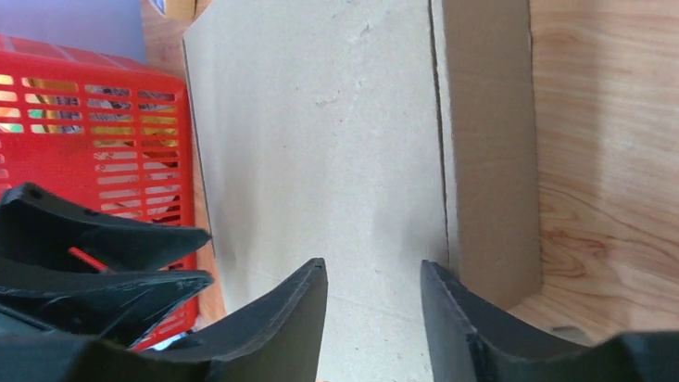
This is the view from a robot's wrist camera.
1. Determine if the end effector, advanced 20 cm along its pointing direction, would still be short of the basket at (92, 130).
Yes.
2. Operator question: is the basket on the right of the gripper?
No.
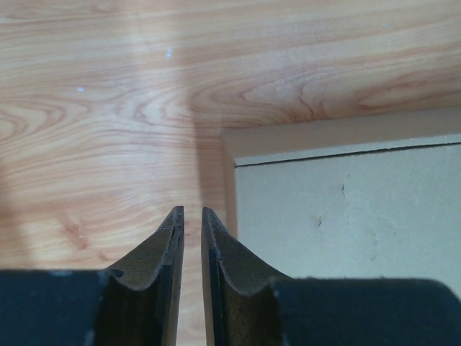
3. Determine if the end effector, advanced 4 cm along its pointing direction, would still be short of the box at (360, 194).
No.
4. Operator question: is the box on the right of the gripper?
Yes.
